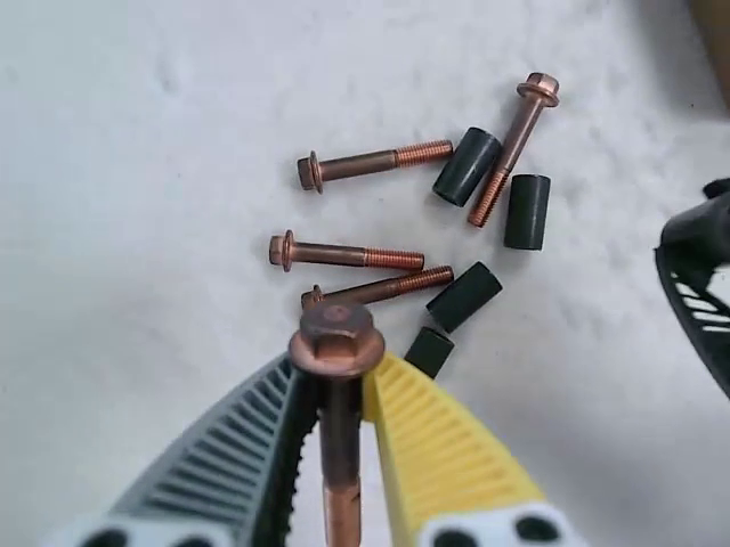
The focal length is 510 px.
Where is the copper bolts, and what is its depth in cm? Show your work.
Pixel: (348, 254)
Opposite edges: (269, 250), (406, 250)
Apparent span = 406 - 269 = 137 px
Physical span: about 6.9 cm
Distance = focal length * physical span / apparent span = 510 * 6.9 / 137 = 25.7 cm
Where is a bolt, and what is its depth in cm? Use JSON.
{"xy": [333, 348], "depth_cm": 11.1}
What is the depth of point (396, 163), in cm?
25.3
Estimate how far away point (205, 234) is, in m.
0.265
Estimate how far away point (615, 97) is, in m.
0.241
